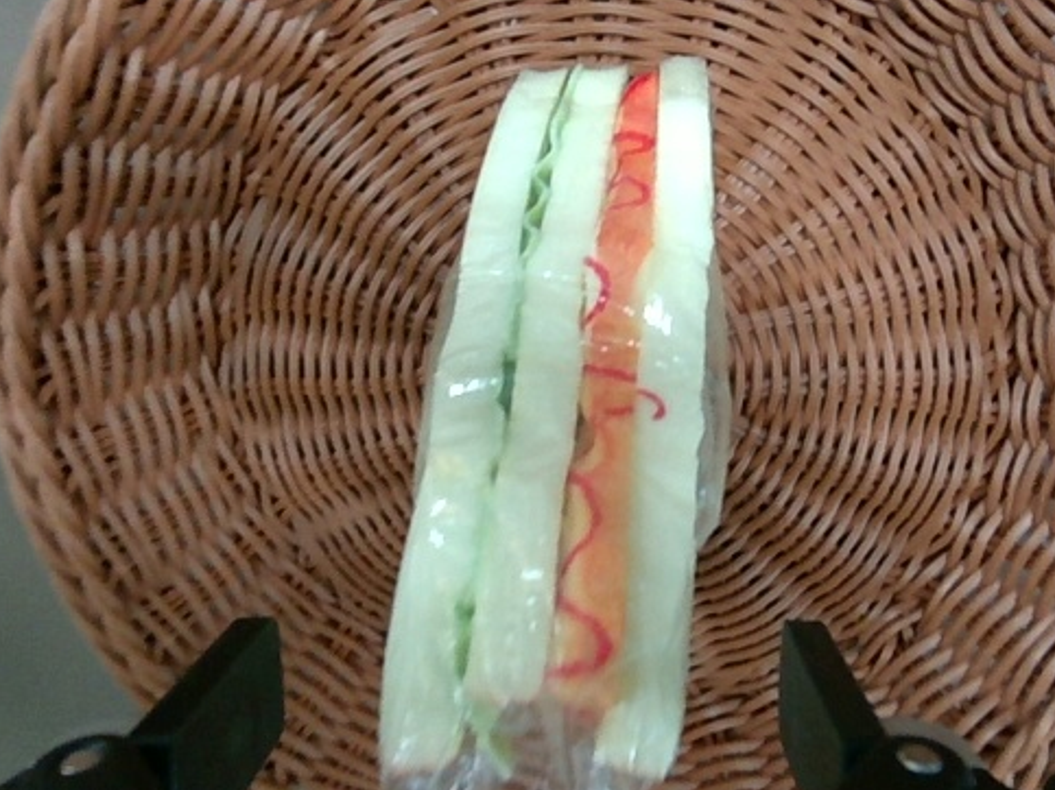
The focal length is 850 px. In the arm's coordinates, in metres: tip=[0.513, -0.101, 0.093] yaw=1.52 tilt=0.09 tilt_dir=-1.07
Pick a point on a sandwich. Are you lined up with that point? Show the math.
Sandwich: pixel (562, 461)
Going straight down, the gripper lands at: (537, 633)
Offset right in the picture ≈ 0.007 m
Offset up in the picture ≈ 0.038 m
Picture right, in the arm's axes = (cos(yaw), sin(yaw)) = (cos(1.52), sin(1.52)) = (0.051, 0.999)
Picture up, in the arm's axes = (-sin(yaw), cos(yaw)) = (-0.999, 0.051)
Move = offset right × picture right + offset up × picture up = 0.007 × (0.051, 0.999) + 0.038 × (-0.999, 0.051) = (-0.038, 0.009) m
New position = tip + move = (0.513, -0.101) + (-0.038, 0.009) = (0.475, -0.092) m
Length of the move = √((-0.038)² + 0.009²) = 0.039 m
Lined up (within 0.02 m)? 0.039 ≥ 0.02, so no
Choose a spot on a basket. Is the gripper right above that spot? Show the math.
Basket: pixel (1032, 262)
Going straight down, the gripper lands at: (537, 633)
Offset right in the picture ≈ 0.117 m
Offset up in the picture ≈ 0.064 m
Picture right, in the arm's axes = (cos(yaw), sin(yaw)) = (cos(1.52), sin(1.52)) = (0.051, 0.999)
Picture up, in the arm's axes = (-sin(yaw), cos(yaw)) = (-0.999, 0.051)
Move = offset right × picture right + offset up × picture up = 0.117 × (0.051, 0.999) + 0.064 × (-0.999, 0.051) = (-0.058, 0.120) m
New position = tip + move = (0.513, -0.101) + (-0.058, 0.120) = (0.455, 0.019) m
Length of the move = √((-0.058)² + 0.120²) = 0.133 m
Lined up (within 0.02 m)? 0.133 ≥ 0.02, so no
